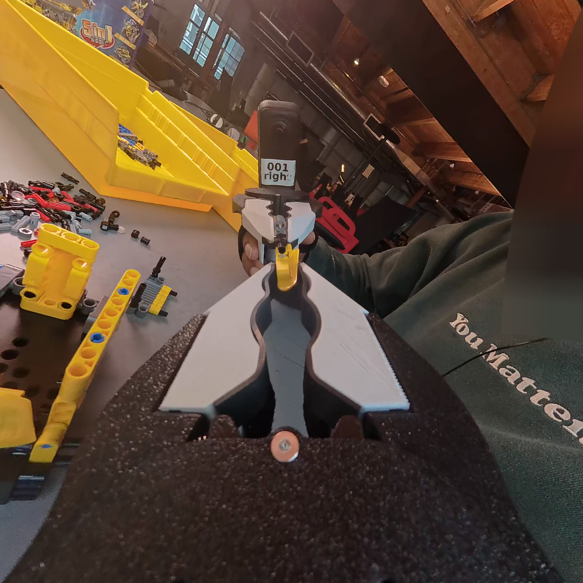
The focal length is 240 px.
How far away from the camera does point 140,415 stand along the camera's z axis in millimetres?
62

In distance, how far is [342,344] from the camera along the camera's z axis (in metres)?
0.083

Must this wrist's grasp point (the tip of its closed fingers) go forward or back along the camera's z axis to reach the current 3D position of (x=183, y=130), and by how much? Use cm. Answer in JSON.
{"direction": "forward", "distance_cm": 31.5}

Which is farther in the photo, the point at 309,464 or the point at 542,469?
the point at 542,469

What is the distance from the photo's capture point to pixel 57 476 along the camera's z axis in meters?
0.119

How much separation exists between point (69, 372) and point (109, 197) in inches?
11.95

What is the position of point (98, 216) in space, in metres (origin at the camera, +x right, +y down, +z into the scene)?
(-0.213, -0.083, 0.269)

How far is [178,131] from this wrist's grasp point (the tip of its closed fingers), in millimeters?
478

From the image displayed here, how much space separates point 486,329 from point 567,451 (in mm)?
107

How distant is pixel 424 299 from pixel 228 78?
537.1cm

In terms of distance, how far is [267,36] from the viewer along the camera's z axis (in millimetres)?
4043

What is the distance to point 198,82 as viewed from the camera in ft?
13.017

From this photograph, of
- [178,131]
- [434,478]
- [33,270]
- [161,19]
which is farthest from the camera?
[161,19]

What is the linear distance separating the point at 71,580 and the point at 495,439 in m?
0.247

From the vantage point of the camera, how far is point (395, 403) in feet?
0.213

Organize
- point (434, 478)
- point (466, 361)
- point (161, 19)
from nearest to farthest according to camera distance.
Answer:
point (434, 478) < point (466, 361) < point (161, 19)

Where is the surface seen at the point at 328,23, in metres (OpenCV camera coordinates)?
(0.577, -4.227, 3.858)

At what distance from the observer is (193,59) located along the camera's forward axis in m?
3.873

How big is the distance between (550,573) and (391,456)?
0.027m

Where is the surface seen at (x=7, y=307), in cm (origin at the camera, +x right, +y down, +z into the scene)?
(-15.6, 0.9, 13.5)

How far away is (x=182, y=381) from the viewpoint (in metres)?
0.070

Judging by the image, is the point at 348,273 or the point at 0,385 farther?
the point at 348,273

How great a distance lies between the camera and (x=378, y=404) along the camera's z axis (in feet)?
0.212

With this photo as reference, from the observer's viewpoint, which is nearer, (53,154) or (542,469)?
(542,469)

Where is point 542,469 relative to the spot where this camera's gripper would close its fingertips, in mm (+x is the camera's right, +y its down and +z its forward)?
(166, 132, 9)

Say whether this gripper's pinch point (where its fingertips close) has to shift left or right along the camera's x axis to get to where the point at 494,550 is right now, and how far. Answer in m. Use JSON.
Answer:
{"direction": "right", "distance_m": 0.033}

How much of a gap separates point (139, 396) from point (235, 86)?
5.654 m
